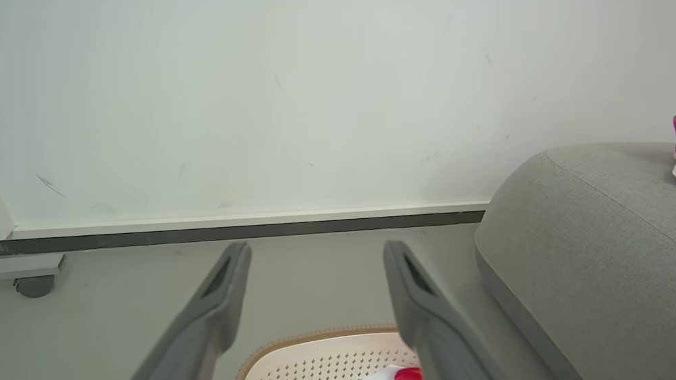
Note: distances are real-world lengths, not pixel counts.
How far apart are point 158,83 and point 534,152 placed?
0.902m

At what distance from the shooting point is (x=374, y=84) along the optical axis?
2.331 feet

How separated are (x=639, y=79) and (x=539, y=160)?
0.513 m

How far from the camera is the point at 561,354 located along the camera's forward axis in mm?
521

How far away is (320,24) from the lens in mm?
627

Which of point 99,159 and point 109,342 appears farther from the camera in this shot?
point 99,159

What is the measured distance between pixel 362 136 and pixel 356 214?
20.6 cm

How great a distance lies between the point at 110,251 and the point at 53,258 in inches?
5.62

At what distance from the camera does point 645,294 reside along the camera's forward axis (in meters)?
0.414

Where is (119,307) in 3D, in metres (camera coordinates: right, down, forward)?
(-0.435, 0.233, 0.600)

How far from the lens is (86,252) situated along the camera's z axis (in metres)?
0.708

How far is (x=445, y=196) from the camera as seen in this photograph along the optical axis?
92.0 cm

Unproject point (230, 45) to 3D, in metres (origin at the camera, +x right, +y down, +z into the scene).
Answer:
(-0.193, -0.259, 0.603)

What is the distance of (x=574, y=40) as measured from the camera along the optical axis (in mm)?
773

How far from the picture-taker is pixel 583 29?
2.503ft

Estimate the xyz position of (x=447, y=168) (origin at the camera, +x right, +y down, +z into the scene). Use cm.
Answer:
(27.4, -5.1, 87.1)

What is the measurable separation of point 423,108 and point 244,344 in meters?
0.614

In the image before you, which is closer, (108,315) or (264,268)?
(108,315)

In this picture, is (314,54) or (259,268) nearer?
(314,54)

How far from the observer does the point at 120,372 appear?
0.490 metres

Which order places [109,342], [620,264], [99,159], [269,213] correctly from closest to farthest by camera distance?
1. [620,264]
2. [109,342]
3. [99,159]
4. [269,213]

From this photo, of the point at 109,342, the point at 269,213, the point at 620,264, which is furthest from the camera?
the point at 269,213

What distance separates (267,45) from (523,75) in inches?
22.11
